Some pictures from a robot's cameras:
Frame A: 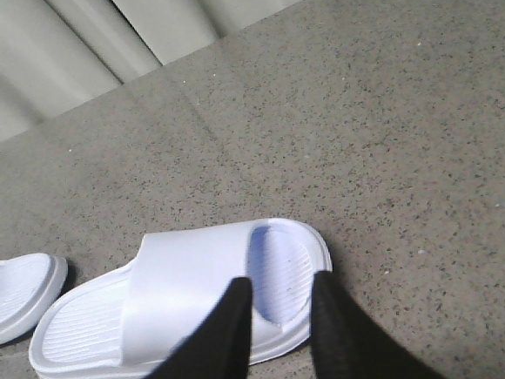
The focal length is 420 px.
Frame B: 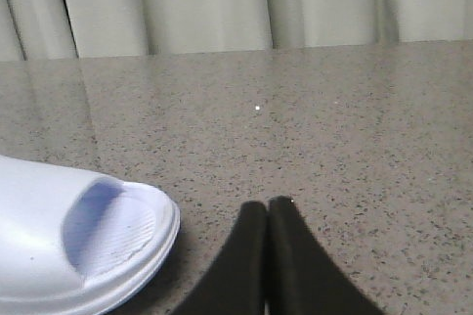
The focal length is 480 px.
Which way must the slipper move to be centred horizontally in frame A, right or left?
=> right
